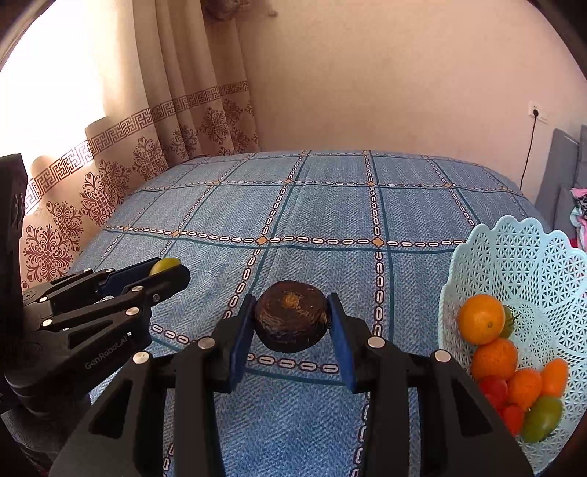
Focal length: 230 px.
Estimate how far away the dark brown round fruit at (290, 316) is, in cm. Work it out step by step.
Physical size ≈ 3.6 cm
Endpoints: (255, 316), (328, 316)
Size in the image = 328 − 255 = 73 px
Distance from the camera = focal length × physical size / size in the image = 230 × 3.6 / 73 = 11.3 cm
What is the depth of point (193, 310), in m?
0.196
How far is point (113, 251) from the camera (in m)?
0.275
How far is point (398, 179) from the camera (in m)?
0.320
